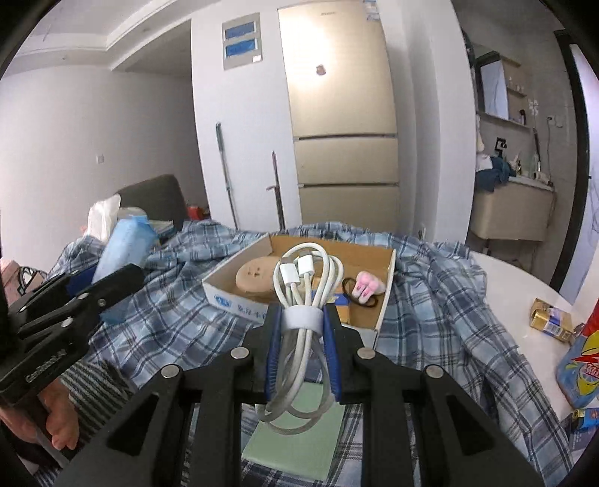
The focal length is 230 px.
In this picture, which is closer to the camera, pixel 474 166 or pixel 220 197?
pixel 474 166

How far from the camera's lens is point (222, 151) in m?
1.639

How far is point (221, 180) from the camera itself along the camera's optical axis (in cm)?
177.0

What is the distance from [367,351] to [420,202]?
1.610 metres

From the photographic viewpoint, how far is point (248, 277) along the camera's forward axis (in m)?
0.316

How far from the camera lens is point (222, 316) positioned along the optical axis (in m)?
0.287

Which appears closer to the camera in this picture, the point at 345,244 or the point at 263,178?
the point at 345,244

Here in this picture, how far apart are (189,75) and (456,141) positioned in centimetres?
370.5

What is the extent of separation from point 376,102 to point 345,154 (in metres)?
0.318

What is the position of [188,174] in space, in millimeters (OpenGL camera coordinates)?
(-1654, 1138, -3030)

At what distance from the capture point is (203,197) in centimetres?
343.1

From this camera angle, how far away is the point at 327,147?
1044 millimetres

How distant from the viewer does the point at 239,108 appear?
1.467m

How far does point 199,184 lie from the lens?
10.814 feet

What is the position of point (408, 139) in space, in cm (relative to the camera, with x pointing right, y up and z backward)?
(77.4, 77.9, -136.2)

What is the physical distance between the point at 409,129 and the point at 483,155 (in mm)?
580

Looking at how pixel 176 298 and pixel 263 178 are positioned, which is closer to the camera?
pixel 176 298
